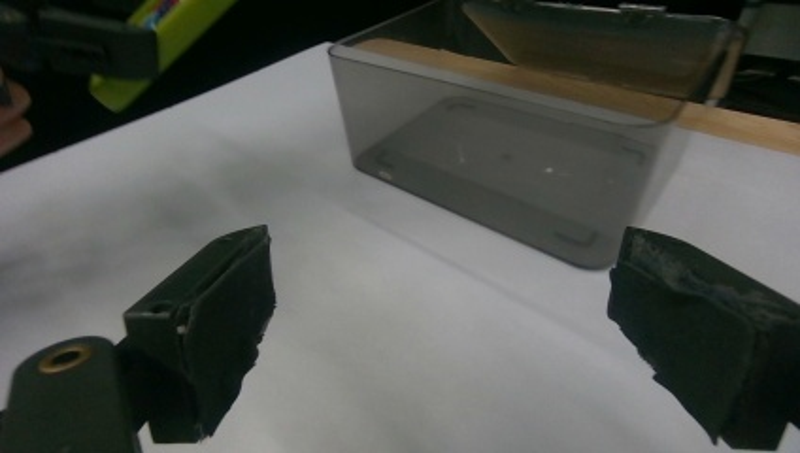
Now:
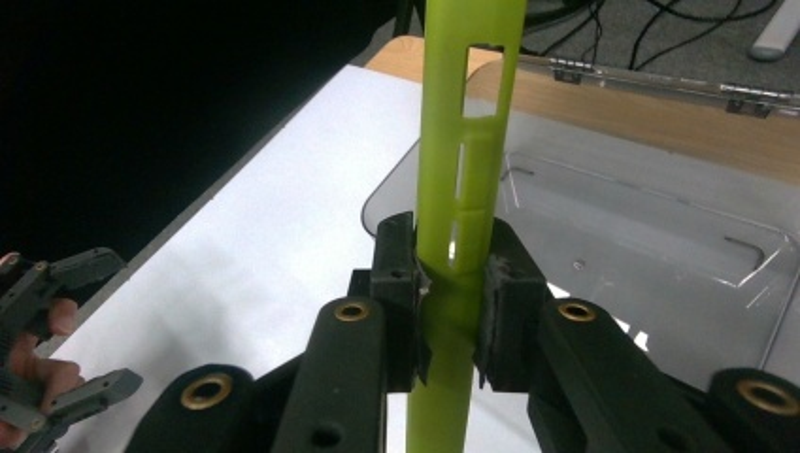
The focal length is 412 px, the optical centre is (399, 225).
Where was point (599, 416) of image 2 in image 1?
on the gripper
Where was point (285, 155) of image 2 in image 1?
[254, 88]
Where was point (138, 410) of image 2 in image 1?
[32, 246]
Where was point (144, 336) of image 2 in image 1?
[61, 194]
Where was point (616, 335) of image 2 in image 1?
on the gripper
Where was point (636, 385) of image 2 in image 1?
on the gripper
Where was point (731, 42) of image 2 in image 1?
hidden
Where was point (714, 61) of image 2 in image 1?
hidden
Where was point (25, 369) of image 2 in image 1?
out of view
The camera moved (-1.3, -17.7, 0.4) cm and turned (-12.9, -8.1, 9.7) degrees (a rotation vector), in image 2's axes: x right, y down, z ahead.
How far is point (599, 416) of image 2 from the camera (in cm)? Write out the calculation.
In image 1: it moves with the camera, so can't triangulate
Depth by eye ≈ 5.1 cm
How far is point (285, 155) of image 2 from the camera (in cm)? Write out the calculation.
In image 1: (254, 88)
Lens distortion: small
Without the rotation = (254, 88) rotated by (12.9, 8.1, -9.7) degrees = (276, 8)
Disparity in y = 8 − 155 = -147 px
Pixels from centre = 8 − 225 = -217 px
Depth = (focal length × move down − pixels from centre × move ahead) ÷ disparity = (412 × (-17.7) − (-217) × 0.4) ÷ (-147) = (-7292.4 − (-86.8)) ÷ (-147) = -7205.6 ÷ (-147) = 49.0 cm
